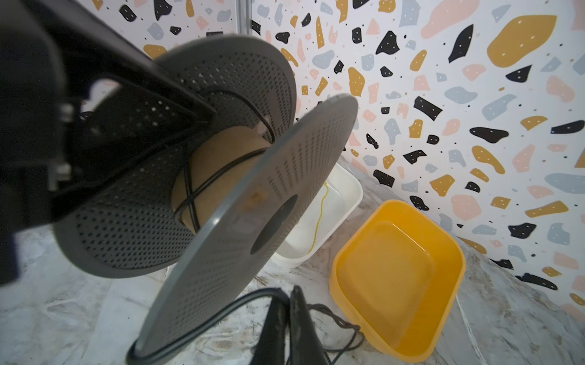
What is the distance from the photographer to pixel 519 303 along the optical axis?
1.288 ft

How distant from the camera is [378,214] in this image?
0.415 metres

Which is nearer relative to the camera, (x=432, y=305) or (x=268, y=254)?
(x=268, y=254)

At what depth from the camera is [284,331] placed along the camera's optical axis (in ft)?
0.231

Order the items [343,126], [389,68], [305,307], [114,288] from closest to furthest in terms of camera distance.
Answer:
[305,307], [343,126], [114,288], [389,68]

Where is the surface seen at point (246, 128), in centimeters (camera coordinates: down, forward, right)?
(-3.4, 14.4, -2.9)

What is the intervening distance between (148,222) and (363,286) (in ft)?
1.204

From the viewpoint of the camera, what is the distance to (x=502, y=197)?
0.398 metres

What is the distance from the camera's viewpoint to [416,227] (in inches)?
16.83

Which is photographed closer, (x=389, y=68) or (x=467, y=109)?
(x=467, y=109)

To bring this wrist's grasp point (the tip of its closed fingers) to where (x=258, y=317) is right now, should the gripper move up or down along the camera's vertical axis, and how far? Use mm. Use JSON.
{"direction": "down", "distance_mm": 154}

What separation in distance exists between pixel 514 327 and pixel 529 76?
0.396 metres

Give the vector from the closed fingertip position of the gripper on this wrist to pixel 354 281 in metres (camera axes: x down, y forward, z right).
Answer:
(0.123, 0.280, 0.123)

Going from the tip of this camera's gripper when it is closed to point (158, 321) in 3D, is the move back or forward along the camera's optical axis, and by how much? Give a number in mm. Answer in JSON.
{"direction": "back", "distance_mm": 24}

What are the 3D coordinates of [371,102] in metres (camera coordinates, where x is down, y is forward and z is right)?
(-0.169, 0.478, 0.195)

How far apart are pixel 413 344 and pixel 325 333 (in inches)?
4.99

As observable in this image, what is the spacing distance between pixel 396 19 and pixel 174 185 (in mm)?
459

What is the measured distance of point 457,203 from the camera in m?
0.458

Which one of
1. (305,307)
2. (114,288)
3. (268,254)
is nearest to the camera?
(305,307)

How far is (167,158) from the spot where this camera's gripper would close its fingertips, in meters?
0.090

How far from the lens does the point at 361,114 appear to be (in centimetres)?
50.7

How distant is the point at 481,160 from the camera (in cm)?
39.3

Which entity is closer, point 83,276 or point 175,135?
point 175,135

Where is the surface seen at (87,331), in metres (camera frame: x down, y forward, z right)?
(0.202, 0.294, -0.286)

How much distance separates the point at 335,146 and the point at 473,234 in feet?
1.743

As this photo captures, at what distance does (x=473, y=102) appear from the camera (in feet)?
1.182

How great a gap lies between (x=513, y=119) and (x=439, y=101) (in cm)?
10.9
